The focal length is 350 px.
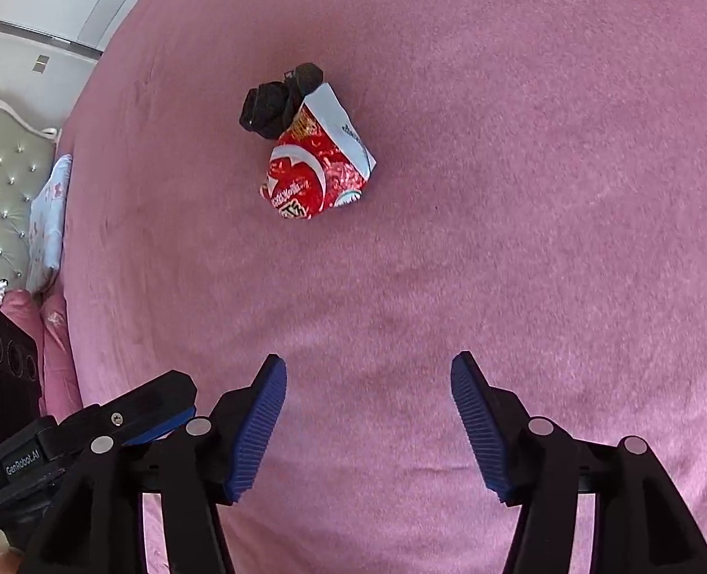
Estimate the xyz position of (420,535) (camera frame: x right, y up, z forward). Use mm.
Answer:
(45, -174, 193)

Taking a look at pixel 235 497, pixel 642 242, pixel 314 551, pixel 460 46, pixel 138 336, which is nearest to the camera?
pixel 235 497

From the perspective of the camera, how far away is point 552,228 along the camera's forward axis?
0.157 meters

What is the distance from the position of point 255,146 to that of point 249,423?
268mm

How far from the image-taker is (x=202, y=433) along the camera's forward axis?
0.247 ft

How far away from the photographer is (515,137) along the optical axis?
16.7 cm

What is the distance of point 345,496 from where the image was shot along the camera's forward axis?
0.227 meters

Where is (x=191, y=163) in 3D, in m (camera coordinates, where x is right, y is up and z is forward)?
(-0.188, 0.141, 0.352)

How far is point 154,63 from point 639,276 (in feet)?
2.533

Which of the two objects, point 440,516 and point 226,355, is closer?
point 440,516

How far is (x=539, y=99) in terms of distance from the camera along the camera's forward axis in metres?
0.157

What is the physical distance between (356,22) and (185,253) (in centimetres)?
28.9

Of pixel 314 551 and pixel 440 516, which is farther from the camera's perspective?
pixel 314 551

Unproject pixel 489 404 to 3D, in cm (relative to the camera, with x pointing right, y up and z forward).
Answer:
(3.8, -3.3, 8.8)

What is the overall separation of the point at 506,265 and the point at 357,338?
104mm

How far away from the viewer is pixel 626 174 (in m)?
0.132

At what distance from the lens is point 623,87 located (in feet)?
0.412

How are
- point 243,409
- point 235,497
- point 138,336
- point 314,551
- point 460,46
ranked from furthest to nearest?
point 138,336
point 314,551
point 460,46
point 243,409
point 235,497

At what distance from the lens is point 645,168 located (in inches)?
4.92

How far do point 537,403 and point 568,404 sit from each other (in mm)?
18

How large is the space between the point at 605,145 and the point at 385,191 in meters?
0.138

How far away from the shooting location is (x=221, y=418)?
0.085 metres

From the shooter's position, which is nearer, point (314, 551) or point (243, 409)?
point (243, 409)
